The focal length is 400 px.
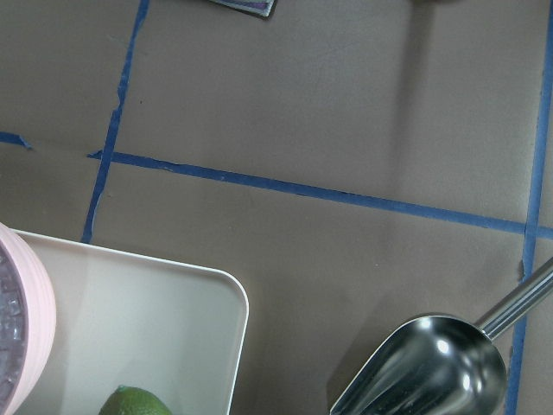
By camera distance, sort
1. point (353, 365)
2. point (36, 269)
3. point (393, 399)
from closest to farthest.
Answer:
point (36, 269)
point (393, 399)
point (353, 365)

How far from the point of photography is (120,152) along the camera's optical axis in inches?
15.22

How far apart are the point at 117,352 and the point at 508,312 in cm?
33.2

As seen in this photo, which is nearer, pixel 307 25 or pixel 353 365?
pixel 353 365

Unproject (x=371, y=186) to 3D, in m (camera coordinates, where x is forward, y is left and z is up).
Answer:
(0.376, -0.089, 0.019)

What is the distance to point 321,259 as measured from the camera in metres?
0.369

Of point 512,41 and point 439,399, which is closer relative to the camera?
point 439,399

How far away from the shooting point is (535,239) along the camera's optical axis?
36.5 cm

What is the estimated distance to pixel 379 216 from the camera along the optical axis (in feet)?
1.221

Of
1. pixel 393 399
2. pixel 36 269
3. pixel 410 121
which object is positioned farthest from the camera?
pixel 410 121

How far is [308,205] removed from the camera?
0.375 meters

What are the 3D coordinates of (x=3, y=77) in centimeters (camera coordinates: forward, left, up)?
(39.9, 27.5, 12.9)

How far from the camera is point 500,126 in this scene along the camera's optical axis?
37.9cm

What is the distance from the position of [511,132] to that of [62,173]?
1.412 ft

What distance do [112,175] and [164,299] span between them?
0.421ft

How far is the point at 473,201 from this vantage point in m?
0.371

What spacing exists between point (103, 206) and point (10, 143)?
11.4 cm

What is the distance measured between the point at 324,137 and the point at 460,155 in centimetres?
12.9

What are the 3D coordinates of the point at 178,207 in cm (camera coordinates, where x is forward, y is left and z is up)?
(37.9, 9.4, -0.1)

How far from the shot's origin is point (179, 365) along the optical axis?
0.357m

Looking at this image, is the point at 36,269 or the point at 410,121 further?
the point at 410,121

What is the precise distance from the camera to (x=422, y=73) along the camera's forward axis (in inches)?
15.24

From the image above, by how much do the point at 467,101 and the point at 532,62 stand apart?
7.6 cm
